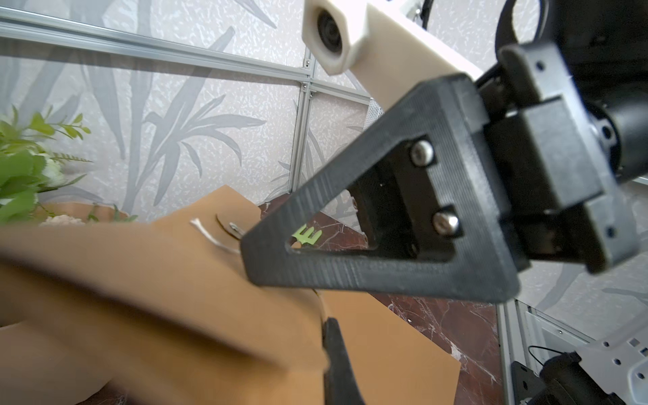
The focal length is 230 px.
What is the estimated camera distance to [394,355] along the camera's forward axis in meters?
0.422

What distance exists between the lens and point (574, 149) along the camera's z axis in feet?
0.198

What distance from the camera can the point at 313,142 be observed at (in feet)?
2.728

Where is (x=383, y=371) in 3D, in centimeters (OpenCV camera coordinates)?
(10.6, 27.8, 39.6)

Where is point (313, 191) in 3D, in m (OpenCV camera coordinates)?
(-0.003, -0.003, 0.072)

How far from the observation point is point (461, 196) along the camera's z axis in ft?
0.220

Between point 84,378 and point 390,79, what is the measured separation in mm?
439

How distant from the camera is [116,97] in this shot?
1.283 ft

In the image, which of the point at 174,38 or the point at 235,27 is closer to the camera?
the point at 174,38

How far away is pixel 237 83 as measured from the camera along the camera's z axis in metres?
0.571

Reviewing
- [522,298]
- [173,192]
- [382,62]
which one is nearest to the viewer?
[382,62]

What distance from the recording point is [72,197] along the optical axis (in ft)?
1.278

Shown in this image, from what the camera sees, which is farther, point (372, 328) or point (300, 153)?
point (300, 153)

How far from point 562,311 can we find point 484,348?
288mm

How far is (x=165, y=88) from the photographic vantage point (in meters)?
0.445

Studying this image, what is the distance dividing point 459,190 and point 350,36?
0.079 meters

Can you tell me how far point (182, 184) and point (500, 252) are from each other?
625mm

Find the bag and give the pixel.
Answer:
[175, 280]
